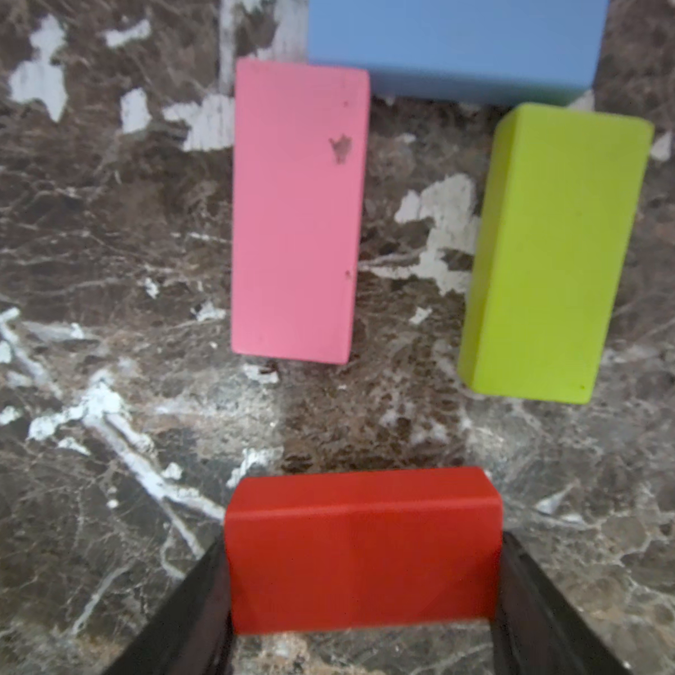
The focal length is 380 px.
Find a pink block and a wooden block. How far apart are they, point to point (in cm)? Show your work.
Pink block: at (301, 106), depth ≈ 8.1 cm
Wooden block: at (504, 52), depth ≈ 7.8 cm
Difference across the image ≈ 4.3 cm
Depth difference = 8.1 - 7.8 = 0.3 cm
Total distance = √(difference across the image² + depth difference²) = √(4.3² + 0.3²) = 4.3 cm
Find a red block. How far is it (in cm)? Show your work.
Location: (365, 549)
Edge pixels: (227, 556), (500, 543)
Size in pixels = √((500 - 227)² + (556 - 543)²) = 273 px
Real size ≈ 6.2 cm
Depth = focal length × real size / size in pixels = 380 × 6.2 / 273 = 8.6 cm
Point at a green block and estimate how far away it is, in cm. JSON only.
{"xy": [567, 158], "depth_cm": 8.1}
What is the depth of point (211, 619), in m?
0.076
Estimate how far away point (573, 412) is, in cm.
10.9
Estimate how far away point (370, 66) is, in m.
0.079
